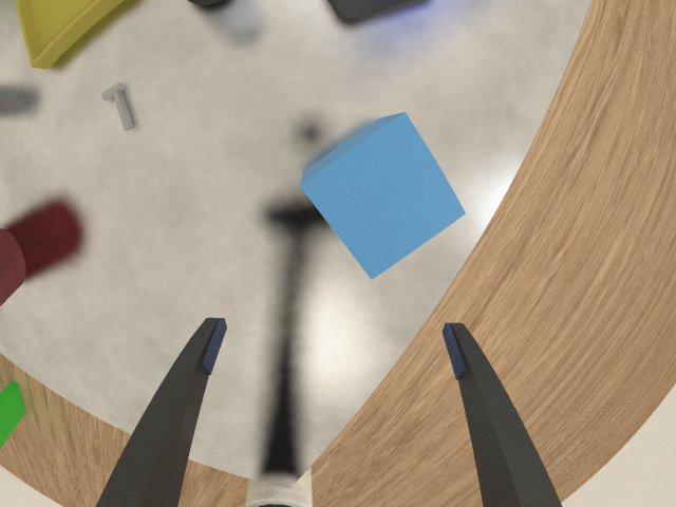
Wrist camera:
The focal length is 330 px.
For this image, determine the depth of the hex key at (119, 104). 0.171 meters
the depth at the cube at (382, 192)? 0.154 meters
Which has more distance from the camera: the spot at (651, 228) or the spot at (300, 342)? The spot at (651, 228)
The spot at (616, 165) is how far from the cube at (382, 192)? 1.600 meters
Estimate the distance between the camera and the spot at (616, 165). 1.073 meters
Tell me the depth offset from the spot at (193, 85) to the spot at (501, 245). 0.978 meters
camera to the spot at (557, 420) distance pls 1.672 meters
